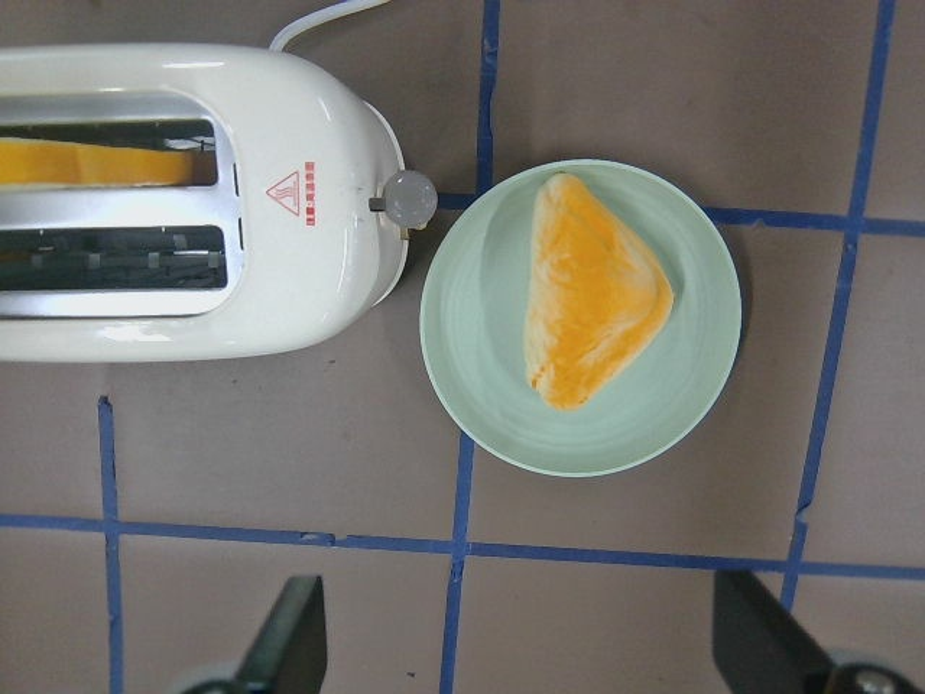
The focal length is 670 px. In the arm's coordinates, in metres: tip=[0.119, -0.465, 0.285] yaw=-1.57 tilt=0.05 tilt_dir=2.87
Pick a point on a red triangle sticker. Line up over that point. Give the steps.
Red triangle sticker: at (284, 191)
Spot straight below the gripper: (491, 373)
Offset right in the picture ~ -0.086 m
Offset up in the picture ~ 0.105 m
Picture right, in the arm's axes = (cos(yaw), sin(yaw)) = (cos(-1.57), sin(-1.57)) = (0.001, -1.000)
Picture up, in the arm's axes = (-sin(yaw), cos(yaw)) = (1.000, 0.001)
Move = offset right * picture right + offset up * picture up = -0.086 * (0.001, -1.000) + 0.105 * (1.000, 0.001) = (0.105, 0.086) m
Goal = tip + move = (0.119, -0.465) + (0.105, 0.086) = (0.224, -0.379) m
Distance to move = sqrt(0.105**2 + 0.086**2) = 0.136 m
Lined up already (within 0.02 m)? 0.136 >= 0.02, so no
